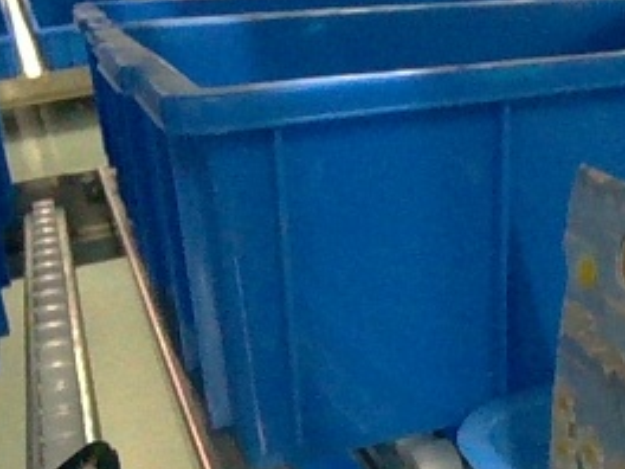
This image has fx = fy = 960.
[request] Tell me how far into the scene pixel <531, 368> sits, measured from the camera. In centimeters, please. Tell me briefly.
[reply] 46.1 cm or so.
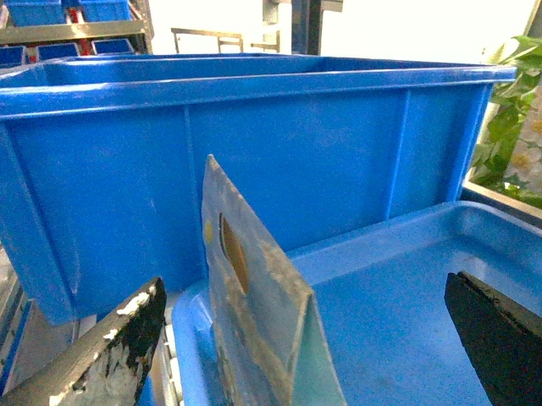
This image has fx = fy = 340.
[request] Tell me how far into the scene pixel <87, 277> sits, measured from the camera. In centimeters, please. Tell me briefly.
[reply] 26.0 cm or so.
